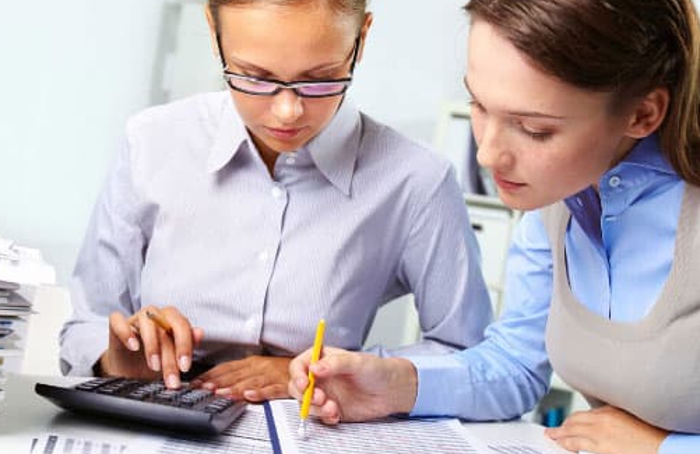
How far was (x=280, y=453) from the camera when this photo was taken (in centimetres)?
97

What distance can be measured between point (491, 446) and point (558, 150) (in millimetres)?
375

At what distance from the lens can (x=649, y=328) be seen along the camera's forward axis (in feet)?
3.69

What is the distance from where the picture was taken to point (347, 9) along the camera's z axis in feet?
4.50

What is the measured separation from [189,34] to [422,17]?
42.6 inches

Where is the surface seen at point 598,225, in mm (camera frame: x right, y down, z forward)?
(326, -2, 1251)

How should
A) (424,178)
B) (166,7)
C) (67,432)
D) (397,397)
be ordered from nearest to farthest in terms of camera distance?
1. (67,432)
2. (397,397)
3. (424,178)
4. (166,7)

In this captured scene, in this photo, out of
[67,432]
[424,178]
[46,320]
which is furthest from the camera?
[46,320]

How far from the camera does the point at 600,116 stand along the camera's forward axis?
3.51 ft

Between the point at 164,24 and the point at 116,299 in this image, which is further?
the point at 164,24

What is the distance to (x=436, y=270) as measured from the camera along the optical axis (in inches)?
61.6

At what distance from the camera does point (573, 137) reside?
3.52 feet

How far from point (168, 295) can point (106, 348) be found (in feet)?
0.48

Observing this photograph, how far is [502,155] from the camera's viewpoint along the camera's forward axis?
1.09m

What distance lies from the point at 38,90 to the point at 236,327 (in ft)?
7.28

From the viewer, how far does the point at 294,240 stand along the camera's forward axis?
1.50 metres

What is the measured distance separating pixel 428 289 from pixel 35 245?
2250 mm

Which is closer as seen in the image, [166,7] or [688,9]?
[688,9]

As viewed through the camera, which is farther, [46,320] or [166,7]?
[166,7]

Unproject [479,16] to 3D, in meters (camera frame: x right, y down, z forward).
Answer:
(0.15, -0.24, 1.10)

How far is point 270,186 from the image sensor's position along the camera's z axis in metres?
1.52

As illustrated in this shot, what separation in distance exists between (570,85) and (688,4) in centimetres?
19

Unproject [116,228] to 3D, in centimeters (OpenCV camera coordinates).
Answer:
(-39, 0, 156)
